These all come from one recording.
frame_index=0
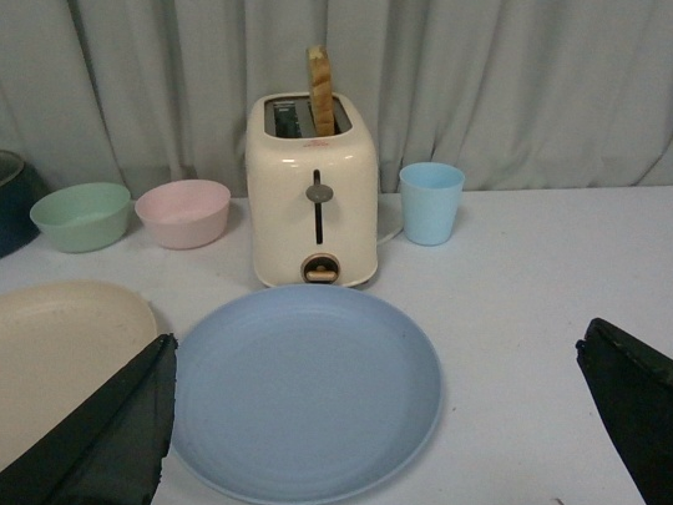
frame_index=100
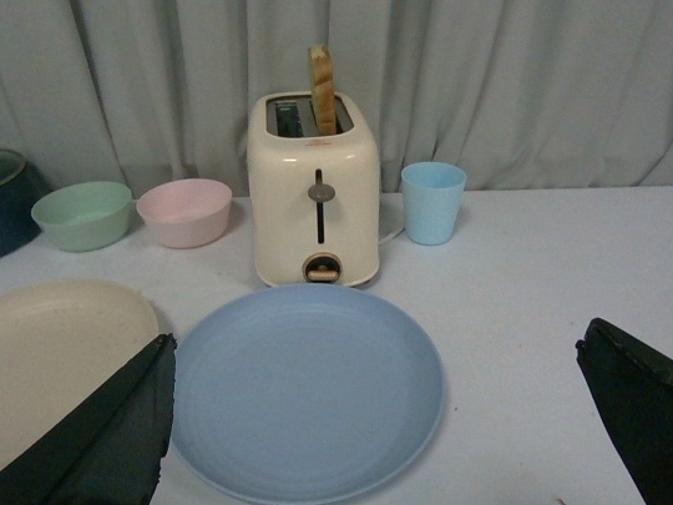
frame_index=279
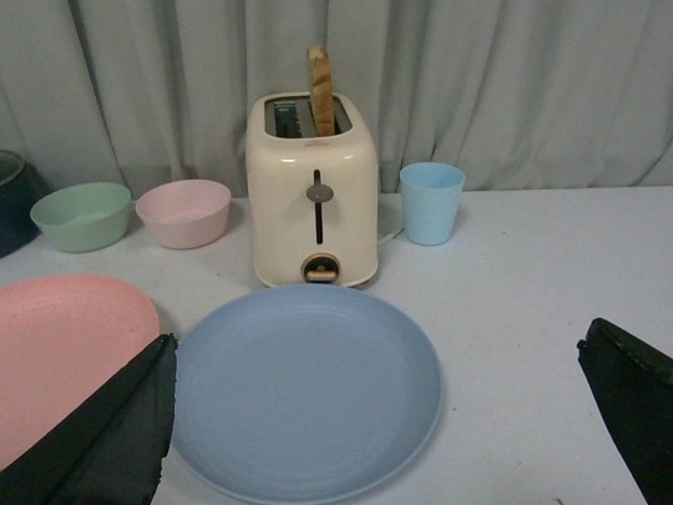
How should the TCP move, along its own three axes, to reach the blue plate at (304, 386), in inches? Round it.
left 1 inch / down 10 inches / forward 9 inches
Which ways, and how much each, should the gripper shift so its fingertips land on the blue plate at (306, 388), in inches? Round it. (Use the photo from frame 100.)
left 1 inch / down 10 inches / forward 8 inches
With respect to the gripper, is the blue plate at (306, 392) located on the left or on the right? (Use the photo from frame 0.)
left
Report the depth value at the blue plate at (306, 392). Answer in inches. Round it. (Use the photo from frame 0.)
16 inches
